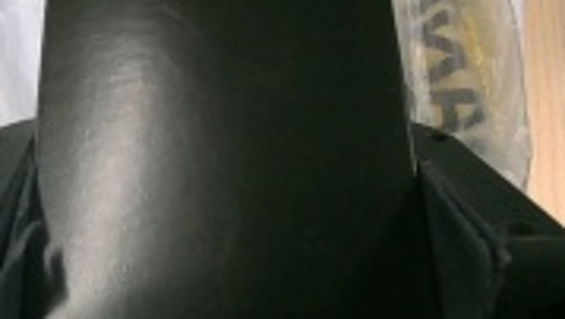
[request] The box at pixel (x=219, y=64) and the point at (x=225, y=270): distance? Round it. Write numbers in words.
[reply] three centimetres
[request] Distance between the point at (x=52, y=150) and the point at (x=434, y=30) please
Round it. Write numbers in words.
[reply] twenty centimetres
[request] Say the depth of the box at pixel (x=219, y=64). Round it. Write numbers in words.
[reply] nine centimetres
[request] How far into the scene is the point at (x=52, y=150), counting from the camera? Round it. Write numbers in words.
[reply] nine centimetres
